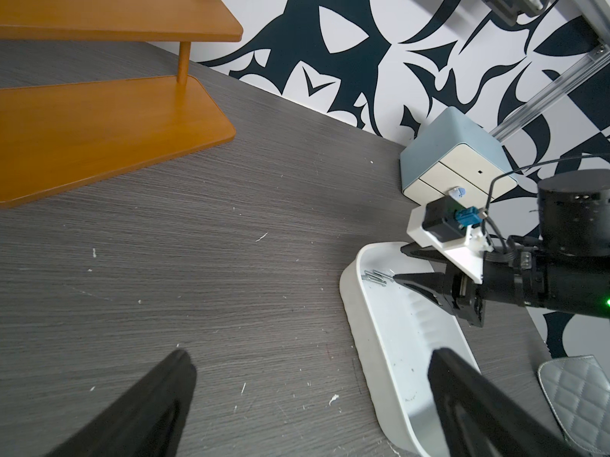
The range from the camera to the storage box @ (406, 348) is 15.8 in.
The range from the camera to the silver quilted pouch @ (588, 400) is 18.1 in.
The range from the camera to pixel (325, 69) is 21.4 in.
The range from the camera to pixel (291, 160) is 18.9 in.
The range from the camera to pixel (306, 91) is 22.7 in.
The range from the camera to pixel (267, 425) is 10.8 in.
